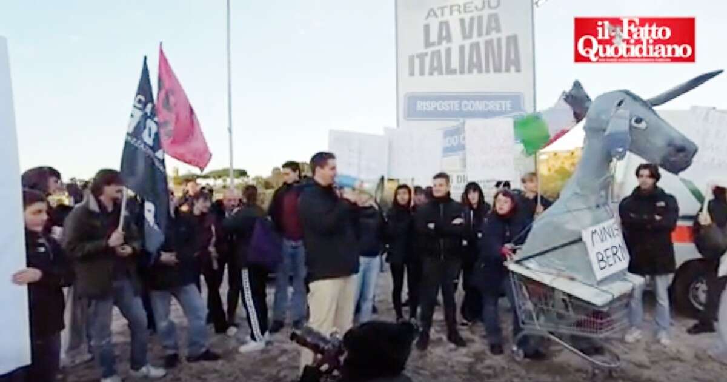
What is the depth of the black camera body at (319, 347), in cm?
253.5
